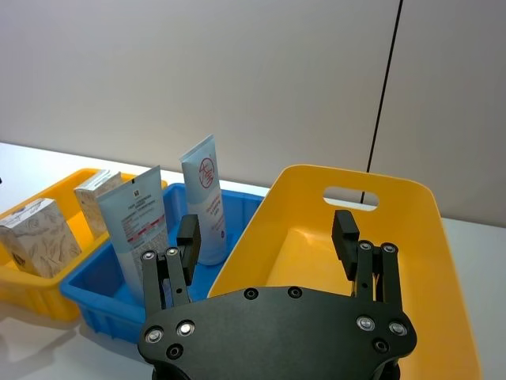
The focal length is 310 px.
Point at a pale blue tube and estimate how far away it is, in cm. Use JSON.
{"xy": [138, 229], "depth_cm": 30.5}
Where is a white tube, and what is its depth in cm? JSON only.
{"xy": [204, 199], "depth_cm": 38.0}
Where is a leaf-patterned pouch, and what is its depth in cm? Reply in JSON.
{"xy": [39, 238], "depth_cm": 35.9}
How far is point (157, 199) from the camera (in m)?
0.320
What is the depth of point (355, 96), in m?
0.478
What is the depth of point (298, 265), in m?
0.446
